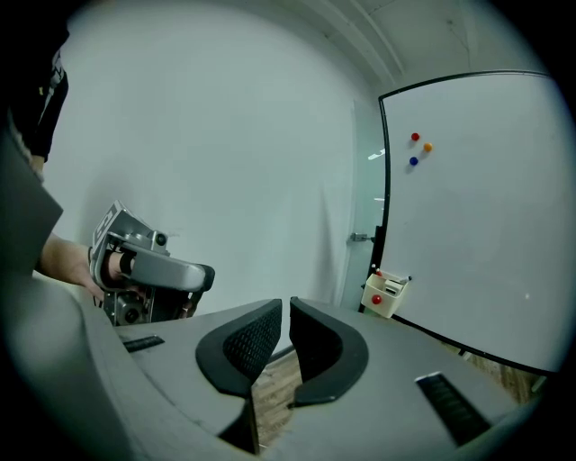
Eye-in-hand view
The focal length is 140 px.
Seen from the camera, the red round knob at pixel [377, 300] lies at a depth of 35 cm.
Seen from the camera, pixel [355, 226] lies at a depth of 112 cm.
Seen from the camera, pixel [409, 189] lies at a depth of 36 cm.
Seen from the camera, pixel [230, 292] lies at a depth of 64 cm.
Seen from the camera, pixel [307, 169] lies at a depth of 80 cm.
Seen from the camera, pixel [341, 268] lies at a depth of 116 cm.
